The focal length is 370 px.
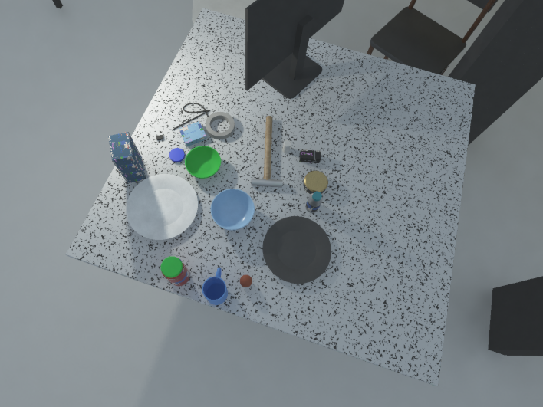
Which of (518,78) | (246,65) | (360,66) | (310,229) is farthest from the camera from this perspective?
(518,78)

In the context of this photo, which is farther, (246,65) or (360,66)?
(360,66)

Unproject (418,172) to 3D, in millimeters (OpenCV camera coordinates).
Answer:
(545, -114, 1377)

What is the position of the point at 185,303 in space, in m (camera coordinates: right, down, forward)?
(-0.461, 0.537, 1.970)

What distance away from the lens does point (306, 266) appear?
1216 millimetres

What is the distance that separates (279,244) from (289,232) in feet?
0.182

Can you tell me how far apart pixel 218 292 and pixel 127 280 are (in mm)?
1039

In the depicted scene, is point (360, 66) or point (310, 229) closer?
point (310, 229)

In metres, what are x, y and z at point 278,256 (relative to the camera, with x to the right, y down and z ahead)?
(0.021, 0.175, 1.222)

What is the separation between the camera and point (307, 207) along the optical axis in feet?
4.177

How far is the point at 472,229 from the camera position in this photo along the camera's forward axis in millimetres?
2237

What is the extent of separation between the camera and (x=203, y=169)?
1.320 m

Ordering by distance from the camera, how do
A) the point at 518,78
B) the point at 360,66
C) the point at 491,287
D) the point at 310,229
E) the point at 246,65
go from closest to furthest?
the point at 246,65 → the point at 310,229 → the point at 360,66 → the point at 518,78 → the point at 491,287

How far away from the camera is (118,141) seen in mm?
1154

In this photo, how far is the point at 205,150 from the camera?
4.347 ft

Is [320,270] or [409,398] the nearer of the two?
[320,270]

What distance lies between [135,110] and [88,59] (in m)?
0.565

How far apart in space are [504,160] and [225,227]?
6.873 feet

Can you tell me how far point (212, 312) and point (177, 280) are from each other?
0.948 metres

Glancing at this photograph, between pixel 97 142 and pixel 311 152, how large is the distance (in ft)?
5.180

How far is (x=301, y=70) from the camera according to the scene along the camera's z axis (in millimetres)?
1475

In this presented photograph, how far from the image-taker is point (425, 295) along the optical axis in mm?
1212

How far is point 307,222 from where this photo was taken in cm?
126.3
